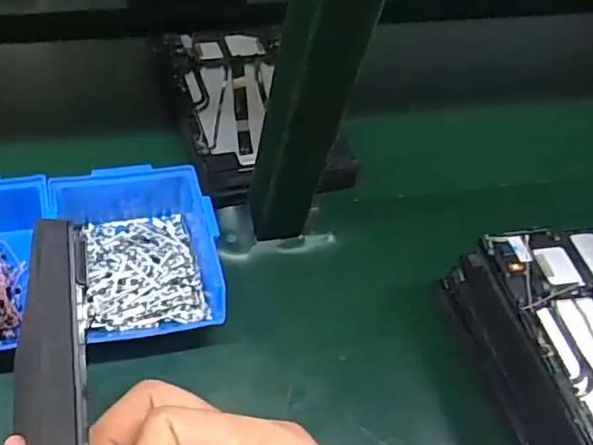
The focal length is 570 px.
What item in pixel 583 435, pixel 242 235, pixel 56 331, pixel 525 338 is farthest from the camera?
pixel 242 235

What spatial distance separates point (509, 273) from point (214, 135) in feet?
0.966

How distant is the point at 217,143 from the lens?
57.3cm

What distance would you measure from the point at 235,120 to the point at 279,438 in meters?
0.453

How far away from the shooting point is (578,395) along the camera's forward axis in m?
0.411

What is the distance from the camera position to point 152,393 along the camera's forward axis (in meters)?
0.200

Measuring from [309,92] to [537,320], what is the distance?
229 mm

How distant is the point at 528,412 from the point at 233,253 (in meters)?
0.253

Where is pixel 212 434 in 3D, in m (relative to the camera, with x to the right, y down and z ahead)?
(-0.027, 0.067, 0.177)

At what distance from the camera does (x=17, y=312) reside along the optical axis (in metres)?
0.416

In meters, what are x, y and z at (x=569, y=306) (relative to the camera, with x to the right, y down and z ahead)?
(0.200, 0.065, 0.477)

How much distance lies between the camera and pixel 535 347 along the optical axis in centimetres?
42.9

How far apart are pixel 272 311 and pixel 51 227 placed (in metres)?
0.317

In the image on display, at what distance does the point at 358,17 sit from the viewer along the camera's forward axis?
361mm

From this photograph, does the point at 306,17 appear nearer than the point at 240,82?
Yes

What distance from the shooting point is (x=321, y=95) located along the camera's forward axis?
0.390 meters

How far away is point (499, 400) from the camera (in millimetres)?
466

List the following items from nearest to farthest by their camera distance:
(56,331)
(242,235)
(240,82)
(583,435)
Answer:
(56,331) → (583,435) → (242,235) → (240,82)

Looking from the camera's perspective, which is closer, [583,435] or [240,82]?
[583,435]

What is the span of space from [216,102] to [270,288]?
0.748ft

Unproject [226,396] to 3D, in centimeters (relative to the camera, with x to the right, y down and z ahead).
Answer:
(-5.6, 13.6, 44.0)

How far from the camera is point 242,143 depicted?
581 mm
